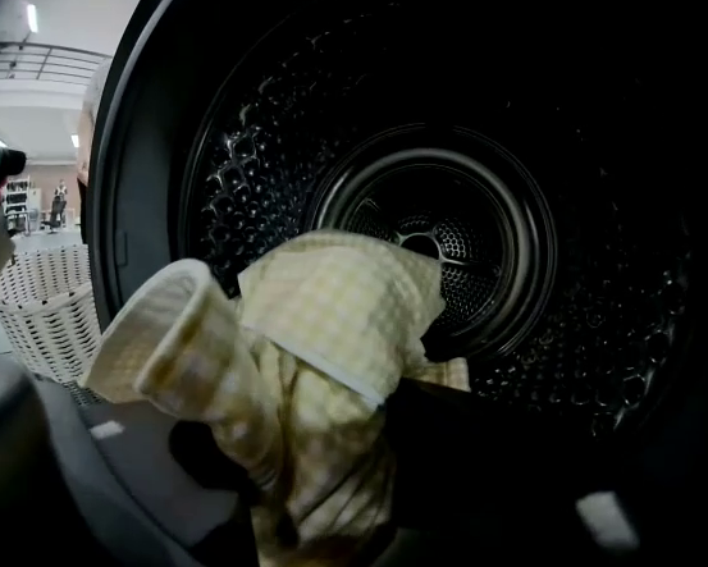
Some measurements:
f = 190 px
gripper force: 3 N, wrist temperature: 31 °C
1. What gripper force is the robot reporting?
The gripper force is 3 N.
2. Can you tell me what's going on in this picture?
A yellow and white checkered cloth is at the opening of a dark machine drum, with a white woven basket off to the left.
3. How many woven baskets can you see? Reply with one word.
One
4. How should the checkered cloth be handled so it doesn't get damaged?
Grip gently and avoid snagging it.
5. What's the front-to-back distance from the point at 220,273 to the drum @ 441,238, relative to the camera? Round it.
The drum @ 441,238 sits 14 cm further back.
